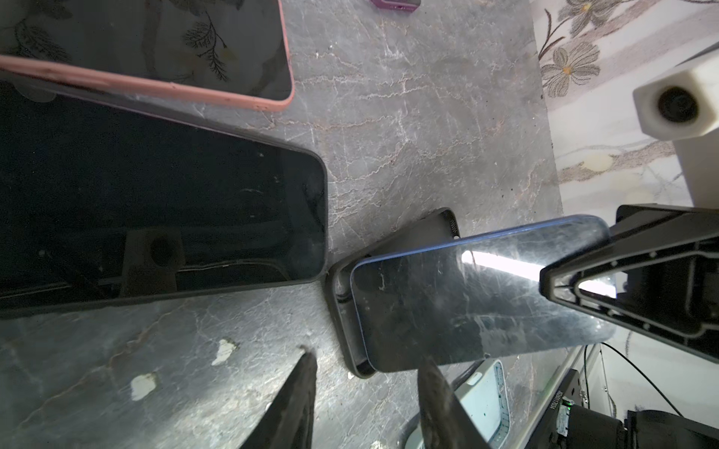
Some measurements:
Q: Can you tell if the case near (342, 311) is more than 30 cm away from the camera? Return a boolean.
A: false
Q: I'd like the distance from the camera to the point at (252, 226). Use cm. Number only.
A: 13
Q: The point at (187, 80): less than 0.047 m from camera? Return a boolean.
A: false
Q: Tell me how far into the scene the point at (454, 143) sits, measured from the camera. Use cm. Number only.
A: 27
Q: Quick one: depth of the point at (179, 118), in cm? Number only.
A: 11
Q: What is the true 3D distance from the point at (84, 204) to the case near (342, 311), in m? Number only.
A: 0.13
